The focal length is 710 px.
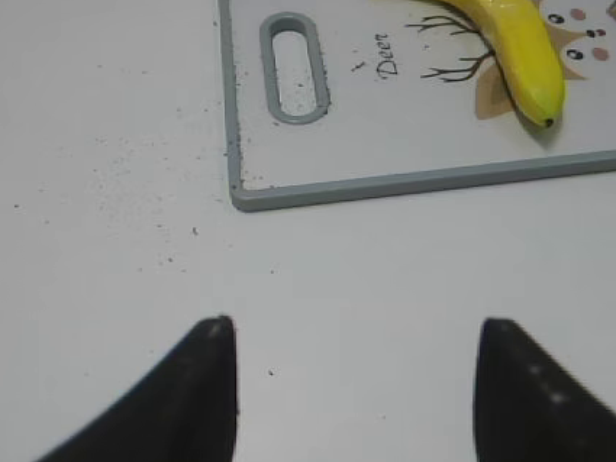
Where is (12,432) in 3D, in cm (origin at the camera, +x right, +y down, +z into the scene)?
(-14.0, 9.5, 35.7)

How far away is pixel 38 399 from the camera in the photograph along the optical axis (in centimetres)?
36.5

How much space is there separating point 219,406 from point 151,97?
0.40m

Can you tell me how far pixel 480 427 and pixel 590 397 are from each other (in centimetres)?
2.7

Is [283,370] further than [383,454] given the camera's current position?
Yes

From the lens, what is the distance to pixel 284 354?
0.37 metres

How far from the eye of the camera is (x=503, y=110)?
17.53 inches

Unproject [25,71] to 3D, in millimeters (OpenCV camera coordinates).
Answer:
(-197, -112, 505)

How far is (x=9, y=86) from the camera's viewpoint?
0.50 metres

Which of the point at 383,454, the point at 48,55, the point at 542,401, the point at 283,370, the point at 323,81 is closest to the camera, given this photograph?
the point at 542,401

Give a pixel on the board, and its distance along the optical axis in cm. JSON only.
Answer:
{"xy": [309, 168], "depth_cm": 43.1}

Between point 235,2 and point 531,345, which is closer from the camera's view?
point 531,345

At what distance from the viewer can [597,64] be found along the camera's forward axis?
0.46 meters

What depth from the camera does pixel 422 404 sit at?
34.6 cm

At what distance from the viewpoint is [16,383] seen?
0.37 meters

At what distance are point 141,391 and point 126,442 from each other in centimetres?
1.2

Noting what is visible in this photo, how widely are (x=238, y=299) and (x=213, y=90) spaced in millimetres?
163

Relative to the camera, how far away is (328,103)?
1.509ft
